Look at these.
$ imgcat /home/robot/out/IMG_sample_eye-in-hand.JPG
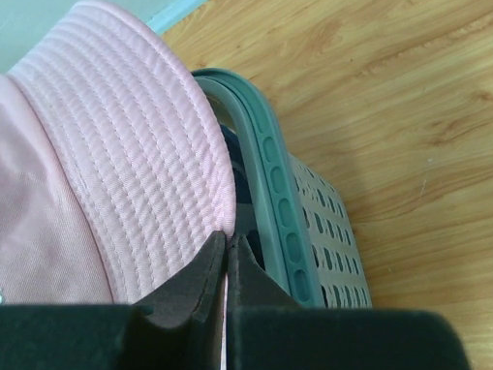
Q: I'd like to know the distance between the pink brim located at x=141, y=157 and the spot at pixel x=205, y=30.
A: 354 millimetres
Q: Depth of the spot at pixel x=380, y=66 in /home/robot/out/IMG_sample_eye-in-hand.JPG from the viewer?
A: 328 millimetres
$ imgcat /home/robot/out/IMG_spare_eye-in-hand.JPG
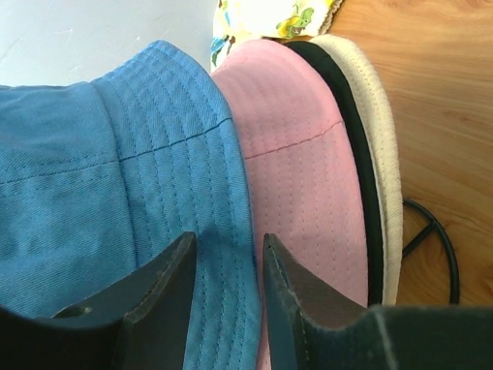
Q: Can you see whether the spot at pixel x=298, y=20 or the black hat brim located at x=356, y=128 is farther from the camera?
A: the spot at pixel x=298, y=20
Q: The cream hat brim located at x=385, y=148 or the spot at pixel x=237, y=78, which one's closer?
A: the cream hat brim located at x=385, y=148
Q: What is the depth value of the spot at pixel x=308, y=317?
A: 67 millimetres
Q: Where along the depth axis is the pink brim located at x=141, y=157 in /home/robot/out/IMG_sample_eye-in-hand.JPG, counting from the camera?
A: 173 millimetres
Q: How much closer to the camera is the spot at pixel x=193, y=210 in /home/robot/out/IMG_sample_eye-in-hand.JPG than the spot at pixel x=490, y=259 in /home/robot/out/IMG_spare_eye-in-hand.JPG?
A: 55 millimetres
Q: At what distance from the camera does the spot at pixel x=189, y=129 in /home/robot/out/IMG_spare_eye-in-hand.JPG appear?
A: 161 millimetres
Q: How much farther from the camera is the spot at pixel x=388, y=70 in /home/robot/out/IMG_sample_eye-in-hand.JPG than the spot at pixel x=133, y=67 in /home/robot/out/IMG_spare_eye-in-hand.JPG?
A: 135 millimetres
